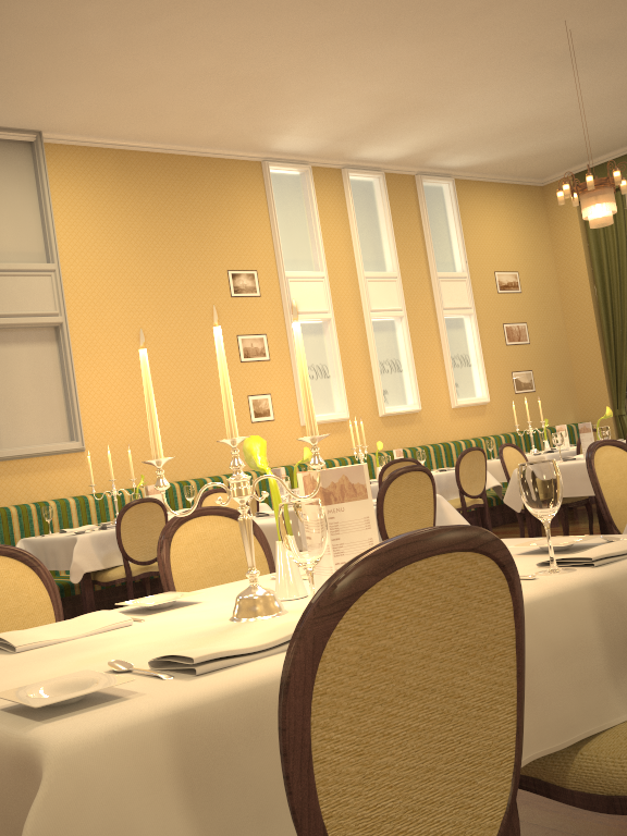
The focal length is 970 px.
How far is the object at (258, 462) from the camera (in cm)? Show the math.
Endpoints: (248, 437), (293, 600)
Physical size: about 38.7 cm
Size in pixels = sqrt((293 - 248)^2 + (600 - 437)^2) = 169 px
Distance = focal length * physical size / size in pixels = 970 * 38.7 / 169 = 222.1 cm
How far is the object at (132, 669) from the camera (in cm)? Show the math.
Endpoints: (108, 665), (171, 674)
Physical size: about 10.2 cm
Size in pixels = sqrt((171 - 108)^2 + (674 - 665)^2) = 64 px
Distance = focal length * physical size / size in pixels = 970 * 10.2 / 64 = 154.6 cm
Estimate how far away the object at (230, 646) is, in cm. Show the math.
Endpoints: (151, 668), (295, 628)
Physical size: about 24.6 cm
Size in pixels = sqrt((295 - 151)^2 + (668 - 628)^2) = 149 px
Distance = focal length * physical size / size in pixels = 970 * 24.6 / 149 = 160.1 cm
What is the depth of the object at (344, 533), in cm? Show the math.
Endpoints: (300, 471), (321, 583)
Physical size: about 24.8 cm
Size in pixels = sqrt((321 - 300)^2 + (583 - 471)^2) = 114 px
Distance = focal length * physical size / size in pixels = 970 * 24.8 / 114 = 211.0 cm
